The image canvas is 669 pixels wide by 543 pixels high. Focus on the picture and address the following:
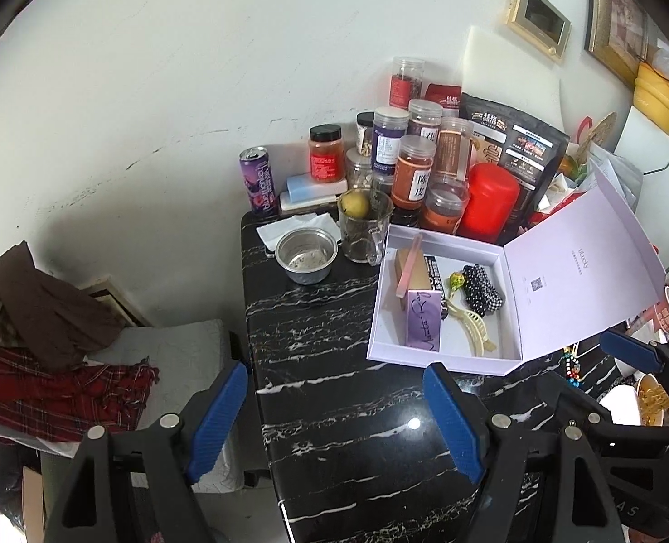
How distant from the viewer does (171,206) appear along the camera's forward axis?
530 mm

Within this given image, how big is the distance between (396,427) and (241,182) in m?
0.534

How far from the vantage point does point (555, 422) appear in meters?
0.295

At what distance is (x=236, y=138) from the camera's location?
1.539ft

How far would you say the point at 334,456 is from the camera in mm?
297

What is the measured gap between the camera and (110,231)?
20.08 inches

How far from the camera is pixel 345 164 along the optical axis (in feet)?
1.743

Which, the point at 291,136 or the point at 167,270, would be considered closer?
the point at 291,136

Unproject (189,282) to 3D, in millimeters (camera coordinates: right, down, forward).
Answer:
(-413, 26, 717)

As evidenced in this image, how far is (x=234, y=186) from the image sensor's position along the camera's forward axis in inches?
21.52

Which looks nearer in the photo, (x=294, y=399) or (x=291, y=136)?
(x=294, y=399)

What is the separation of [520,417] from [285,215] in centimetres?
56.8

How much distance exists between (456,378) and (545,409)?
0.590ft

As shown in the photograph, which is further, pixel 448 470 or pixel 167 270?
pixel 167 270

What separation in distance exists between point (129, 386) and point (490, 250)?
92.6 cm

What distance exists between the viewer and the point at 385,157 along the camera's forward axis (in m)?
0.447

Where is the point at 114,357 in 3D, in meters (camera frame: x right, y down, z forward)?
(-0.636, 0.235, 0.591)

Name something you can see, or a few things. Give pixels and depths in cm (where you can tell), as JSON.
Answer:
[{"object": "white napkin", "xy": [293, 223]}, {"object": "brown garment", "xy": [48, 300]}, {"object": "tan block", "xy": [419, 267], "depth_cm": 43.3}]
